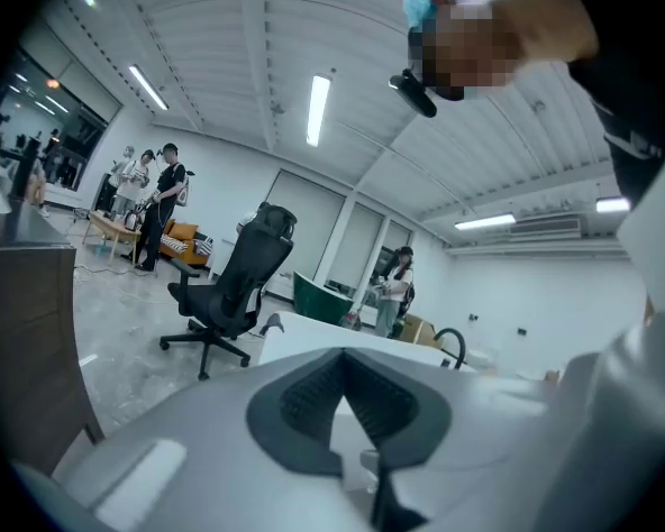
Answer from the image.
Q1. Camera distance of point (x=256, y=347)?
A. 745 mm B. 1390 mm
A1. B

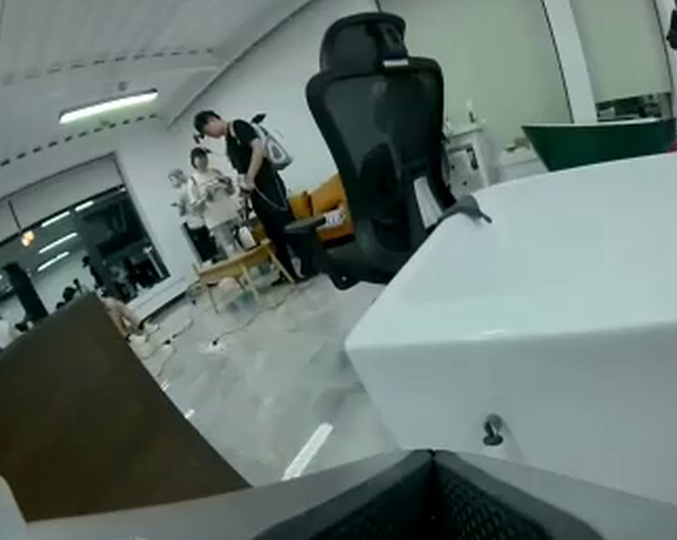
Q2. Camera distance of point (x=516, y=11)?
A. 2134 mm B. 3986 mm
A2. A

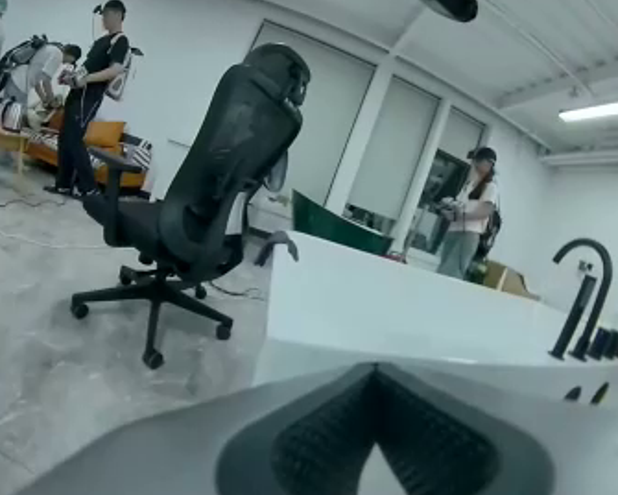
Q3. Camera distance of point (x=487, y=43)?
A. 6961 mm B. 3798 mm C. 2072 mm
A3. C

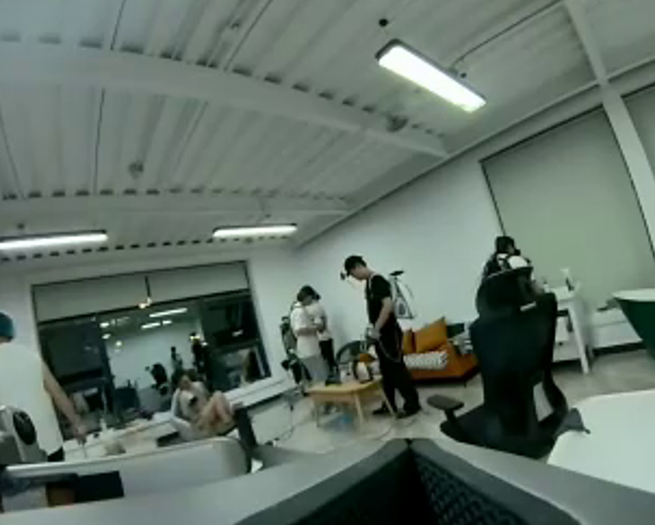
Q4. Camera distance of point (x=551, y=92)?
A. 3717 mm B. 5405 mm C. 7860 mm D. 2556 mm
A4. D

